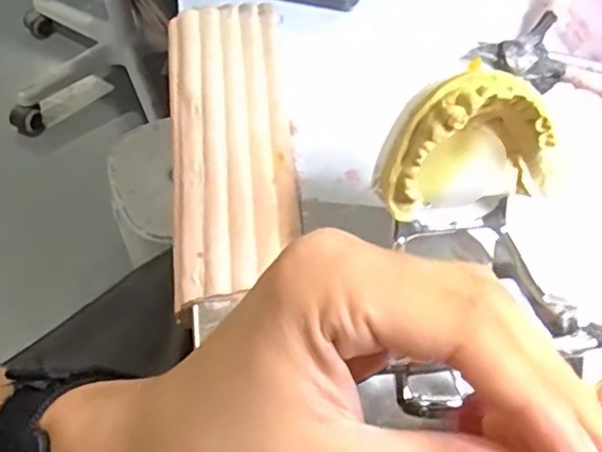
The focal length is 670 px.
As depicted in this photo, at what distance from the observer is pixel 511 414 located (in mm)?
158

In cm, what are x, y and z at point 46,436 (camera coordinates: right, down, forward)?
(-7.8, 6.4, 20.3)

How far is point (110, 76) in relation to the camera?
146.5 centimetres

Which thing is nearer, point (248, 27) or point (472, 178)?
point (472, 178)

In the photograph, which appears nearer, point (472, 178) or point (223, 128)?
point (472, 178)

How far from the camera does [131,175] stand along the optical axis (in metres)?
1.067

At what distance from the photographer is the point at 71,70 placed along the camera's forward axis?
4.435ft

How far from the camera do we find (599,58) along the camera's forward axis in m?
0.387

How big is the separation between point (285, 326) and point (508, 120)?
0.456 feet

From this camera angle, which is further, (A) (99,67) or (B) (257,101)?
(A) (99,67)

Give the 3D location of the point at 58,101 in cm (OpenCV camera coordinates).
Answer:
(-50.8, -26.1, 139.5)

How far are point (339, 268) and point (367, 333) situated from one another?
0.017m

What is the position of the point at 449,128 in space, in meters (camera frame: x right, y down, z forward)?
(0.052, -0.034, 0.236)

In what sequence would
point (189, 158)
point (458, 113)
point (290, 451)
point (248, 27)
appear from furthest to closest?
1. point (248, 27)
2. point (189, 158)
3. point (458, 113)
4. point (290, 451)

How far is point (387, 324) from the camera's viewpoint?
0.161 metres

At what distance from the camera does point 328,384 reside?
6.64 inches

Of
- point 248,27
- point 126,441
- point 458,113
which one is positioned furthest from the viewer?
point 248,27

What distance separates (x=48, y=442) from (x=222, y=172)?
16.7cm

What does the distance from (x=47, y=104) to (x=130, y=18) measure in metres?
0.250

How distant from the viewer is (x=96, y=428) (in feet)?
0.642

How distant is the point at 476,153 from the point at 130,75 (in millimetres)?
1361

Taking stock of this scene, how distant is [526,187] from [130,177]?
881mm

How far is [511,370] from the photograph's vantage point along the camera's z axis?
0.158 m
